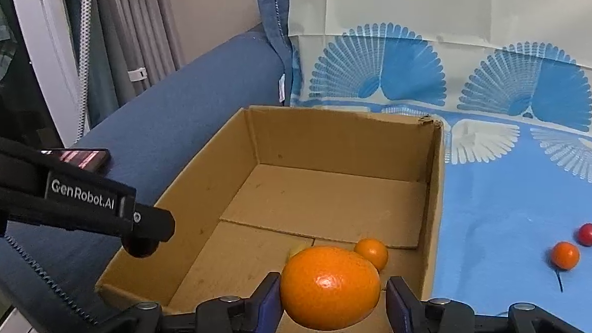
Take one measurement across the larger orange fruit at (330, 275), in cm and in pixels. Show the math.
Actual span ~ 3.0 cm
Edge pixels: (330, 246), (330, 330)
Apparent span = 330 - 246 = 84 px
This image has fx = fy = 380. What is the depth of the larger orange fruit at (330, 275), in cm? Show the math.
Depth = focal length * actual span / apparent span = 380 * 3.0 / 84 = 13.6 cm
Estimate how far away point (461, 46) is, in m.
0.64
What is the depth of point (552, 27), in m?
0.57
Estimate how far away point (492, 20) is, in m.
0.60
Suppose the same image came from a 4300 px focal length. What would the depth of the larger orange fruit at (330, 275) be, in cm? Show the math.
Depth = focal length * actual span / apparent span = 4300 * 3.0 / 84 = 153.6 cm
